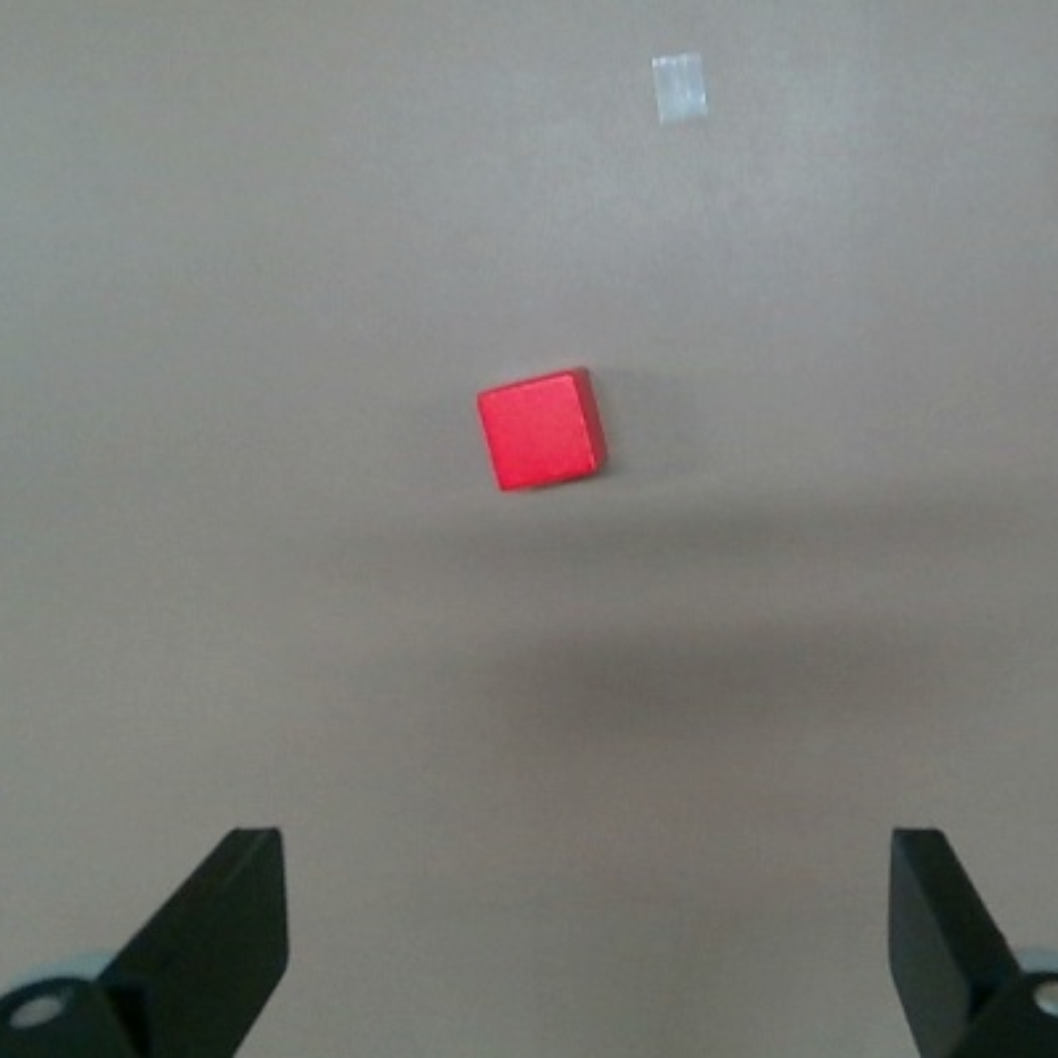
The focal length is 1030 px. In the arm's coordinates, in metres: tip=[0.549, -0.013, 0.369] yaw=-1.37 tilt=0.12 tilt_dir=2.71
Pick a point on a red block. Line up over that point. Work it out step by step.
Red block: at (544, 433)
Spot straight below the gripper: (686, 453)
Error right in the image ≈ -0.065 m
Error up in the image ≈ 0.018 m
Image right, in the arm's axes = (cos(yaw), sin(yaw)) = (cos(-1.37), sin(-1.37)) = (0.199, -0.980)
Image up, in the arm's axes = (-sin(yaw), cos(yaw)) = (0.980, 0.199)
Move = error right × image right + error up × image up = -0.065 × (0.199, -0.980) + 0.018 × (0.980, 0.199) = (0.005, 0.067) m
New position = tip + move = (0.549, -0.013) + (0.005, 0.067) = (0.554, 0.054) m
Length of the move = √(0.005² + 0.067²) = 0.067 m
Lined up to begin with (within 0.02 m)? 0.067 ≥ 0.02, so no
